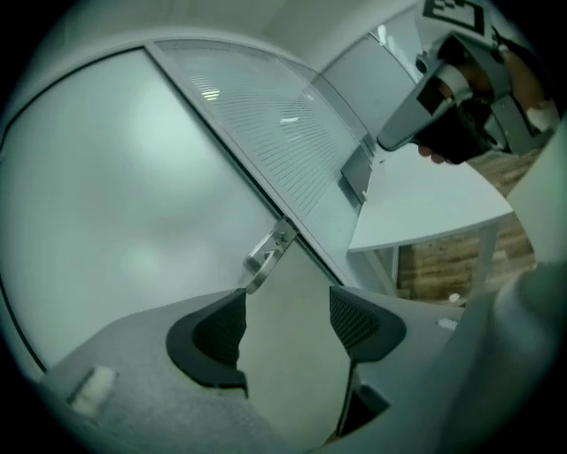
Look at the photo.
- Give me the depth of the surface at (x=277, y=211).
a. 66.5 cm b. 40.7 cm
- b.
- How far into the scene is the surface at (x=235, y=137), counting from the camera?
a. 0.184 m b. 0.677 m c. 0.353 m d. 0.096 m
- c.
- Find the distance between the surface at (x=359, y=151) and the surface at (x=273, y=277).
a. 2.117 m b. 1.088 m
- b.
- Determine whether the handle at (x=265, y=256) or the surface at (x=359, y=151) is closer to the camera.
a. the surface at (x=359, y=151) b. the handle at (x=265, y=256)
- b.
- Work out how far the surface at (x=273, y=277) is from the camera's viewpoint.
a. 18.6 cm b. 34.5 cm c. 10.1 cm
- b.
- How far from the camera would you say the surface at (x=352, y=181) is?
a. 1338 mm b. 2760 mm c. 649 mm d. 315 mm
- c.
